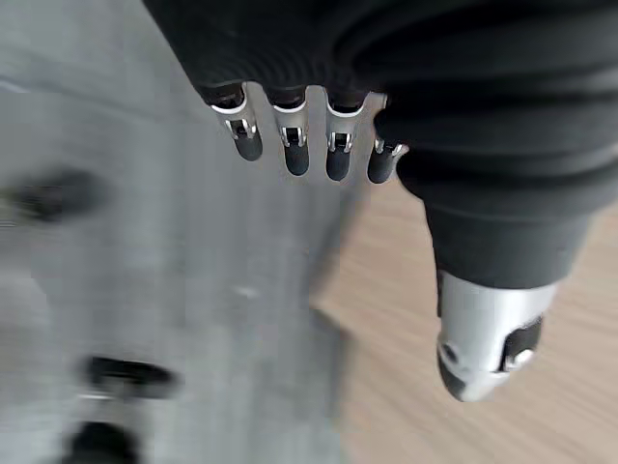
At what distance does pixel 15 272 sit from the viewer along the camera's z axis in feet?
1.584

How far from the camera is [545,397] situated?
43.9cm

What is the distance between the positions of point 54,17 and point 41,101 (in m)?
0.122

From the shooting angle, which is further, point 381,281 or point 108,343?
point 381,281

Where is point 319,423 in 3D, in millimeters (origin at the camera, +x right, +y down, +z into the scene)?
(11, 537, 931)

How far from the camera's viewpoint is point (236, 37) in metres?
0.065

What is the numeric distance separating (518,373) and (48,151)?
31.78 inches

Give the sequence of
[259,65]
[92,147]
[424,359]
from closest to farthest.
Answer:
[259,65] < [92,147] < [424,359]

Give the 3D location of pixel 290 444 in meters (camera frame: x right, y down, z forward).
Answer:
(-0.074, 0.570, 0.887)

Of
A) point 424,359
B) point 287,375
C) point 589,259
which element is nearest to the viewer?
point 589,259

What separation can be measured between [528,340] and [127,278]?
64.6cm

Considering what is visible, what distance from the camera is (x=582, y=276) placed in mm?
410

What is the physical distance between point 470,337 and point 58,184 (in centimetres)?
62.5

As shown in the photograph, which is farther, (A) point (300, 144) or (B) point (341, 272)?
(B) point (341, 272)

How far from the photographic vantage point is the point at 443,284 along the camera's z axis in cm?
6.4

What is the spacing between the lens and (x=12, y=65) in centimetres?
42.2

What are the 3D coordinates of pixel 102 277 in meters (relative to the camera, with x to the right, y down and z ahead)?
(-0.384, 0.052, 0.548)

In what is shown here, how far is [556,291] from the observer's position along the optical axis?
1.428 feet

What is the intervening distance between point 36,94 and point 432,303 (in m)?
0.752

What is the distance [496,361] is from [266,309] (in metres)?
0.716

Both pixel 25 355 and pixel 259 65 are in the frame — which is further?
pixel 25 355

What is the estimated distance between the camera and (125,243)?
1.814 ft

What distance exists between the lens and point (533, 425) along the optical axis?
45.2cm
